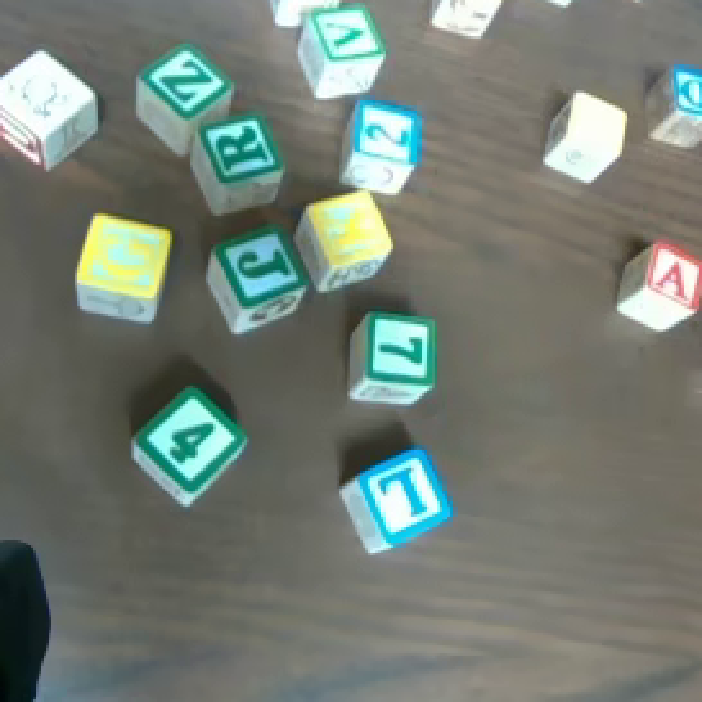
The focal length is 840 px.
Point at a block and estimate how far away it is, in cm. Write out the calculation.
Position in the image: (39, 101)
Endpoints: (10, 142), (74, 78)
Span in pixels = √((74 − 10)² + (142 − 78)²) = 91 px
True span ≈ 3.8 cm
Depth = focal length × true span ÷ span in pixels = 840 × 3.8 ÷ 91 = 35.1 cm
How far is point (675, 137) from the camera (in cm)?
47.8
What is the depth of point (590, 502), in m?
0.385
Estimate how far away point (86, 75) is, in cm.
37.8
